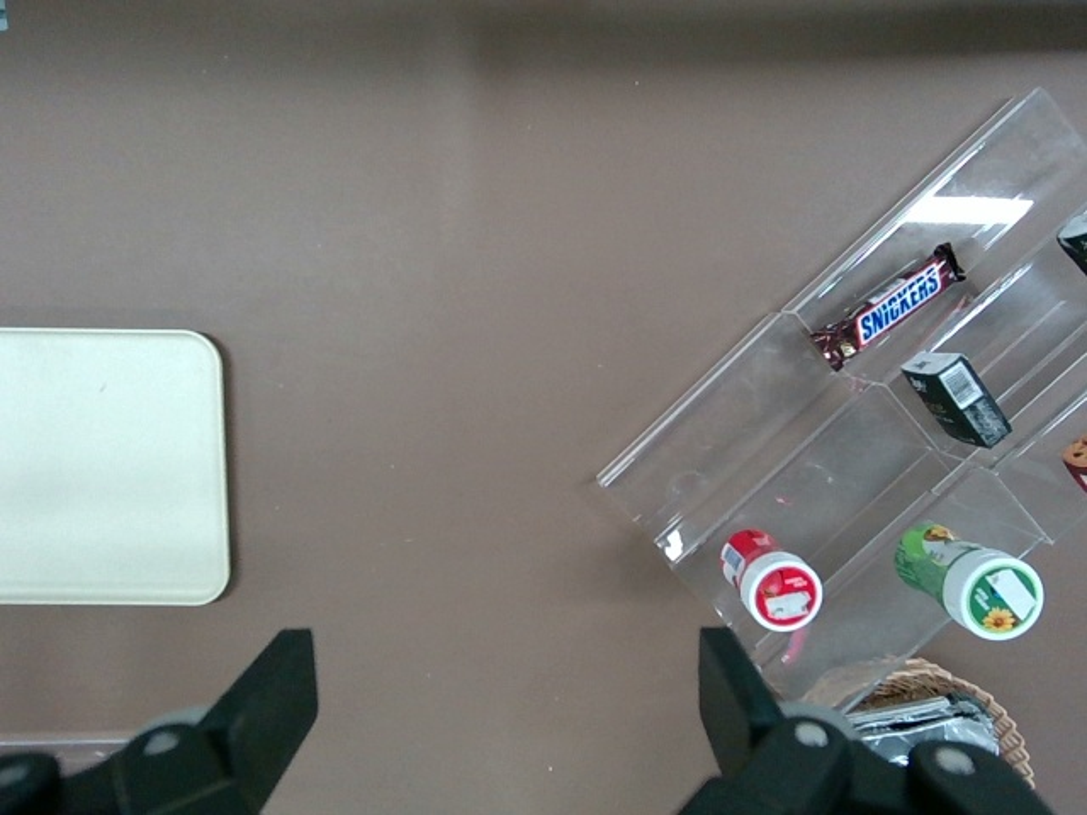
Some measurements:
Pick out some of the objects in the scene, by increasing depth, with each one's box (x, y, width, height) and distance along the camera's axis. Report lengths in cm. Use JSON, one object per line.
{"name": "red white cylindrical container", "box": [720, 530, 104, 102], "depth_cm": 43.9}
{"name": "small black box", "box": [902, 353, 110, 95], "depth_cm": 47.1}
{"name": "chocolate bar", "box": [810, 243, 156, 127], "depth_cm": 55.3}

